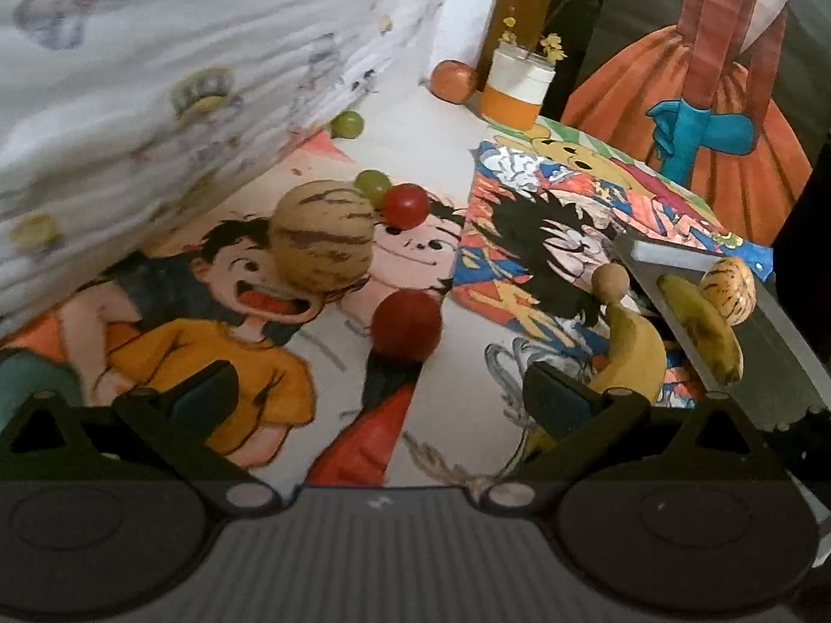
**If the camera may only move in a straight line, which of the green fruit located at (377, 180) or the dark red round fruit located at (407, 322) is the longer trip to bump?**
the green fruit

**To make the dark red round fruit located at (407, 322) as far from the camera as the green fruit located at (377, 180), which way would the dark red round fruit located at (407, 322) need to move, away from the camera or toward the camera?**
away from the camera

